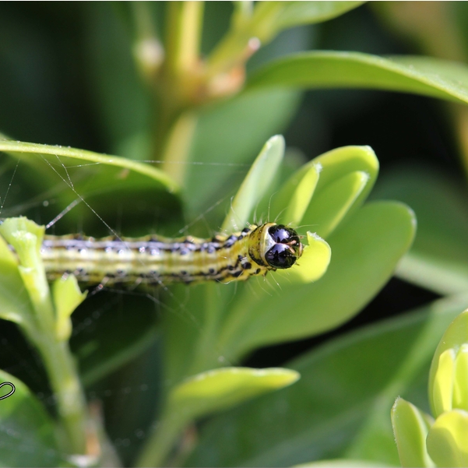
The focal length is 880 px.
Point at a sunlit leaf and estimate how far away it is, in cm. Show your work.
Pixel: (335, 288)
Endpoints: (224, 353), (413, 219)
Apparent size = √((413 − 224)² + (353 − 219)²) = 232 px
Real size ≈ 1.5 cm
Distance from the camera = focal length × real size ÷ apparent size = 880 × 1.5 ÷ 232 = 5.7 cm
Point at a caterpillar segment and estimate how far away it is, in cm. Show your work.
Pixel: (172, 258)
Endpoints: (43, 262), (300, 251)
Apparent size = √((300 − 43)² + (262 − 251)²) = 257 px
Real size ≈ 1.8 cm
Distance from the camera = focal length × real size ÷ apparent size = 880 × 1.8 ÷ 257 = 6.2 cm
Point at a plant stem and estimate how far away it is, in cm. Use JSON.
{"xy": [62, 387], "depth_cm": 5.3}
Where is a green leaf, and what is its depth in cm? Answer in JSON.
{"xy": [35, 154], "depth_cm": 5.4}
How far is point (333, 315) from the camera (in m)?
0.055
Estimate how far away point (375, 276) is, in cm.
5.4
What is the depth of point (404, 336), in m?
0.061
